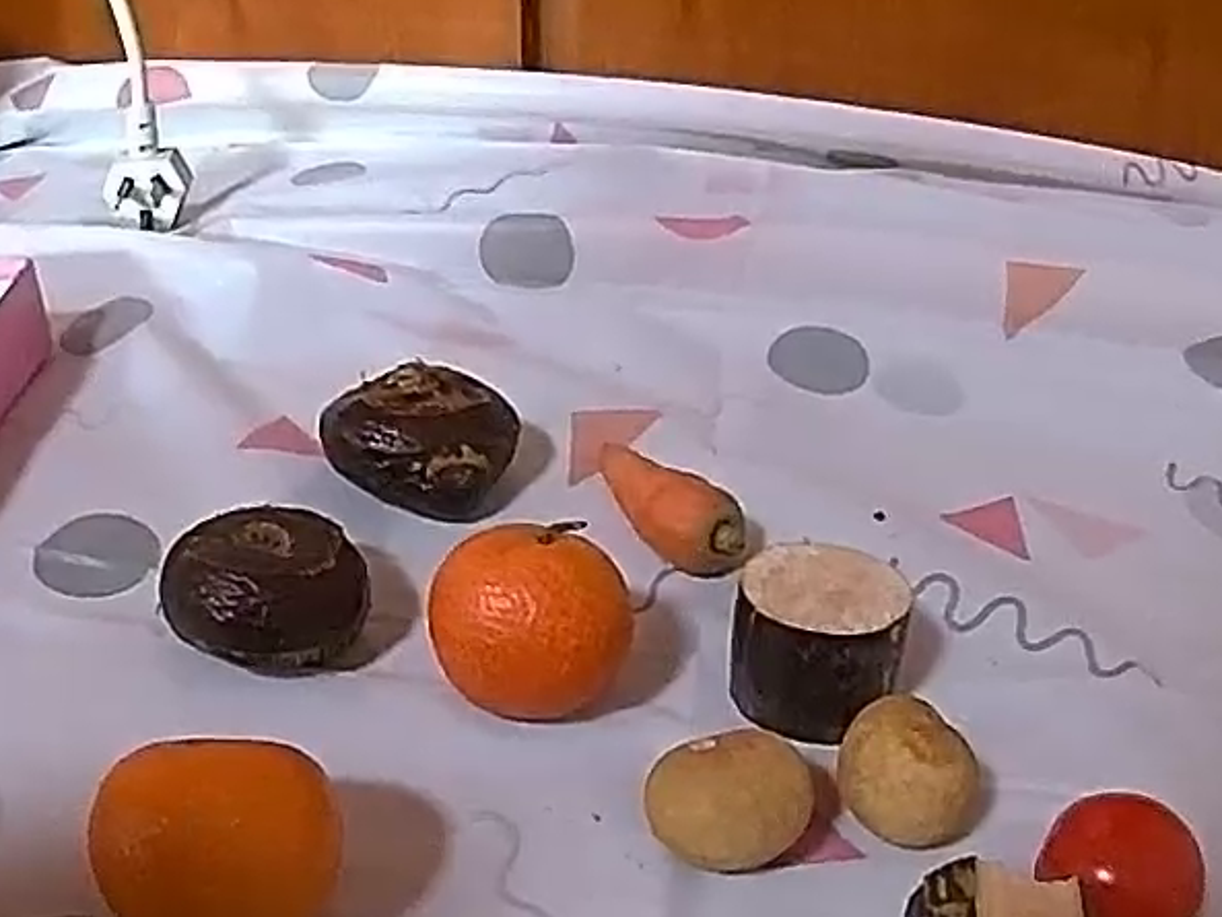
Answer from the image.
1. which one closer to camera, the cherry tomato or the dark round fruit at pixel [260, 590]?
cherry tomato
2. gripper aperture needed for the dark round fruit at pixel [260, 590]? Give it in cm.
4.4
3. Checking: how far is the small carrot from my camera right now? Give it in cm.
28.5
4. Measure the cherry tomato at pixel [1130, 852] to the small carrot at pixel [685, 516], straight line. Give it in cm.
12.7
